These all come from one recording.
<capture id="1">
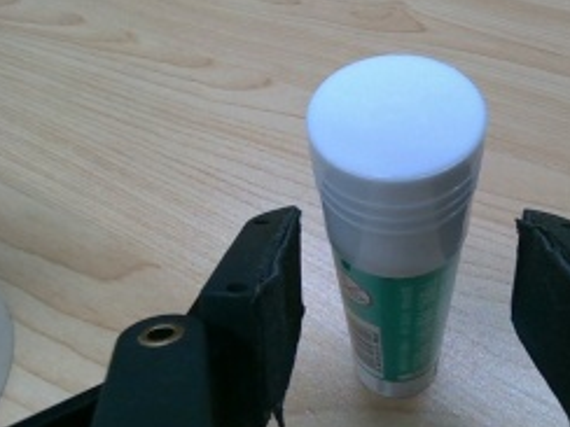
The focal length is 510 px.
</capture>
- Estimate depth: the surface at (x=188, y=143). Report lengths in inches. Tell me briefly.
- Roughly 8.5in from the viewpoint.
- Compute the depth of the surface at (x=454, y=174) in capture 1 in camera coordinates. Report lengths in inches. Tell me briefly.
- 2.6in, roughly.
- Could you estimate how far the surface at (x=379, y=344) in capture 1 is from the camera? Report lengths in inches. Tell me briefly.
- It's 4.3in away.
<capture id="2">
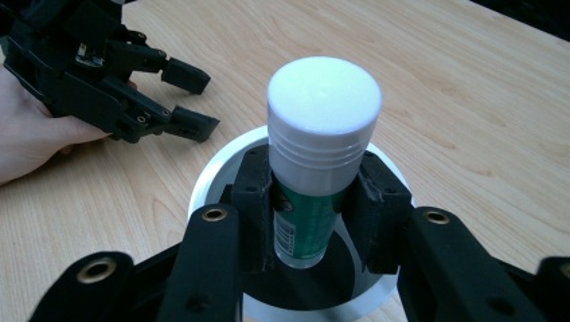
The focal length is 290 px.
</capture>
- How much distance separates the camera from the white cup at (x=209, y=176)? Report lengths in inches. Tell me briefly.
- Approximately 4.8in.
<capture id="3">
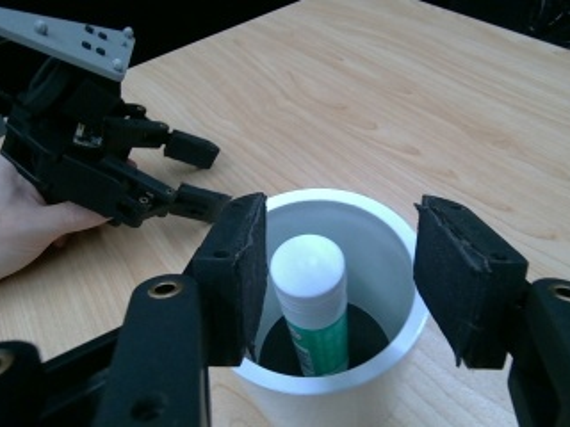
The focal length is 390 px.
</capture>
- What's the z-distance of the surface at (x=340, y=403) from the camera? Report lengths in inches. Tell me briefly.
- About 4.8in.
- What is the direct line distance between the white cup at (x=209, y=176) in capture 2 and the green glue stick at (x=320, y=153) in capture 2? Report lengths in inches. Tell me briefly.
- It comes to 2.7in.
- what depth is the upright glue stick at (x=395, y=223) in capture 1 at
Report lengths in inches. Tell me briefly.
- About 2.8in.
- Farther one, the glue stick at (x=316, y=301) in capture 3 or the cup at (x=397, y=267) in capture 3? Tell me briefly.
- The cup lies farther out.
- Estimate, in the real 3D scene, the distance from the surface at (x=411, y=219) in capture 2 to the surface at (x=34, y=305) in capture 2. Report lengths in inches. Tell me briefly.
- Approximately 8.9in.
